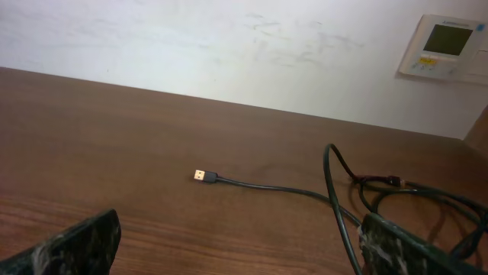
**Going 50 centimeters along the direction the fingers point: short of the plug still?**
No

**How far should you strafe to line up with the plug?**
I'd say 5.9 centimeters left.

